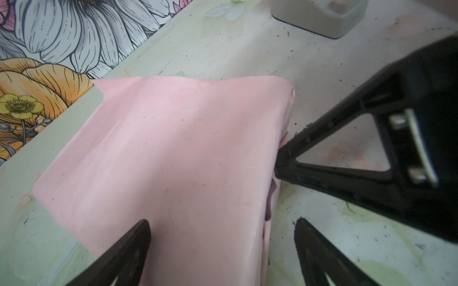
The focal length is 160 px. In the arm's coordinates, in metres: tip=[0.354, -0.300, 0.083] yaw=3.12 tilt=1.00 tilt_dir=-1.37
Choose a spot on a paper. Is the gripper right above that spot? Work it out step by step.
Paper: pixel (185, 148)
Going straight down, the gripper lands at: (221, 230)
Offset right in the picture: about -0.022 m
Offset up in the picture: about 0.048 m
Picture right, in the arm's axes = (cos(yaw), sin(yaw)) = (cos(3.12), sin(3.12)) = (-1.000, 0.022)
Picture up, in the arm's axes = (-sin(yaw), cos(yaw)) = (-0.022, -1.000)
Move = offset right * picture right + offset up * picture up = -0.022 * (-1.000, 0.022) + 0.048 * (-0.022, -1.000) = (0.021, -0.048) m
Target = tip + move = (0.354, -0.300) + (0.021, -0.048) = (0.375, -0.348) m
Length of the move = sqrt(0.021^2 + (-0.048)^2) = 0.052 m
Lined up (within 0.02 m)? 0.052 >= 0.02, so no
